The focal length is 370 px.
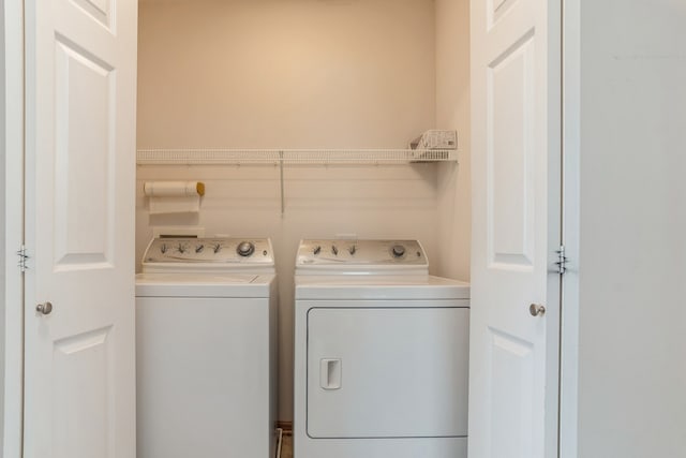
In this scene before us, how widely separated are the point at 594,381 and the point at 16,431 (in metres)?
1.44

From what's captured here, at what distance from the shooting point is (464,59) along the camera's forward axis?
1852mm

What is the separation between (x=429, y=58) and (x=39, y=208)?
6.98ft

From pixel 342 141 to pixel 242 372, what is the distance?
4.70 feet

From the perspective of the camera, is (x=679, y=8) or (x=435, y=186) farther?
(x=435, y=186)

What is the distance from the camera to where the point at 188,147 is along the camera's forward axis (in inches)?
89.7

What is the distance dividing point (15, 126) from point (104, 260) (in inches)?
18.1

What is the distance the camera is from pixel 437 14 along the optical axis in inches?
88.4

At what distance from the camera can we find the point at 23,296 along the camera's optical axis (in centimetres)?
95

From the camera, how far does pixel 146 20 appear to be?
7.46ft

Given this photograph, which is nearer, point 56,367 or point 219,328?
point 56,367

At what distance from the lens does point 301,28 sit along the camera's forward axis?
2281 mm

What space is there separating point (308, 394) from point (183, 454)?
0.54 metres

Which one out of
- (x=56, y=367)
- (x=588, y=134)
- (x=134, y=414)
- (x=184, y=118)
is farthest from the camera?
(x=184, y=118)

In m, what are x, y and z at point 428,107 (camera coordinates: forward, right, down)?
(2.31, 0.53, -0.75)

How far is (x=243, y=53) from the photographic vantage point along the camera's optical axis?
7.47ft

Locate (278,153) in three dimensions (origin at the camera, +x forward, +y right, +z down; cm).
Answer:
(222, -39, -45)

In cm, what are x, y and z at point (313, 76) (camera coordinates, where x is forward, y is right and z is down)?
(229, -18, -93)

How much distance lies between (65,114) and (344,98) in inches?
60.9

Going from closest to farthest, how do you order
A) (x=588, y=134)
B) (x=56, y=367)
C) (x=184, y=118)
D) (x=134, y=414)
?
(x=588, y=134), (x=56, y=367), (x=134, y=414), (x=184, y=118)

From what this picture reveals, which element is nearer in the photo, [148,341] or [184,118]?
[148,341]

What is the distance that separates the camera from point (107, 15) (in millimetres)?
1213

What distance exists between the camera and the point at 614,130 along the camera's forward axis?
0.88 m
